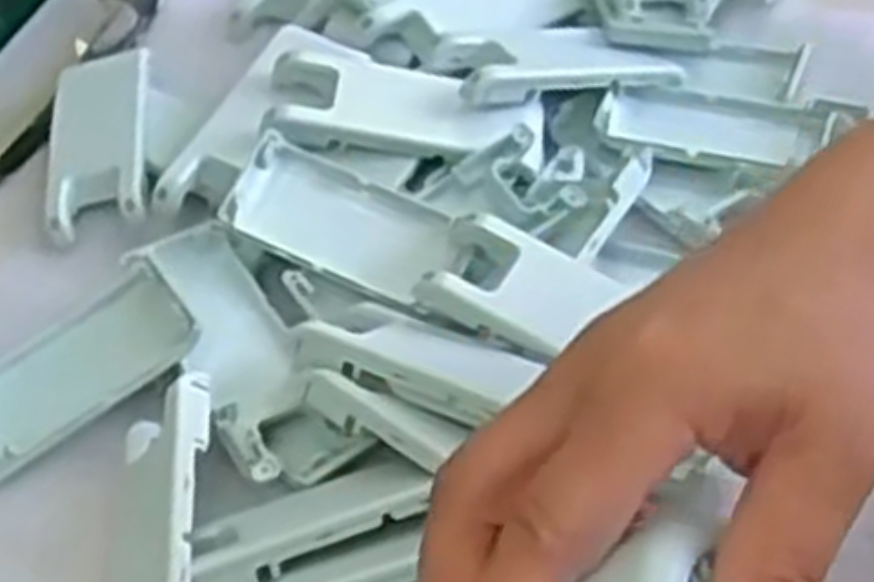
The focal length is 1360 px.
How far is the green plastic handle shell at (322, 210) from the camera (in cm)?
47.0
